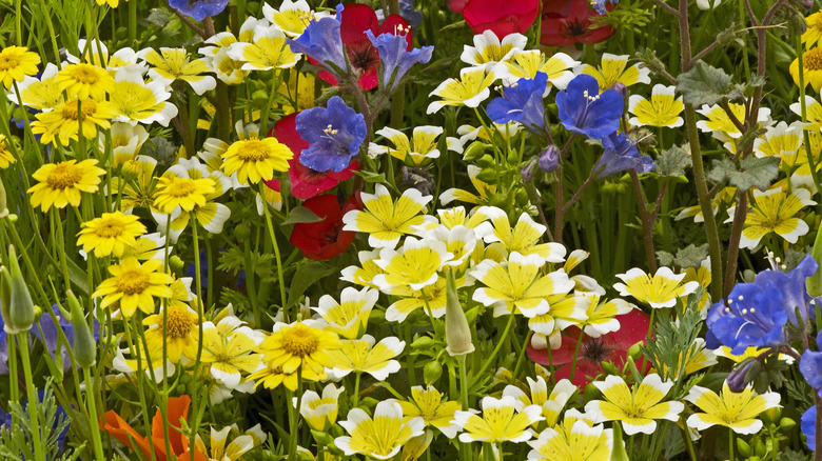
Determine whether the blue flower at (749,317) is narrower than 36 millimetres.

Yes

how long is the yellow daisy flower at (634,403) actually, not in the image

Approx. 29 millimetres

Report the point-to-point distance between the yellow daisy flower at (634,403) and the red poppy flower at (594,348).

Approx. 74 millimetres

What's the span of the green seed pod at (455,321) along its longest direction?

Approx. 22 millimetres

From the camera, how far is the red poppy flower at (594,348)?

Approx. 521 millimetres

Give the 3D distance separating the green seed pod at (455,321) and the blue flower at (749,317).

Approx. 84 millimetres

Which one is less deep in the scene, the green seed pod at (455,321) or the yellow daisy flower at (634,403)?

The green seed pod

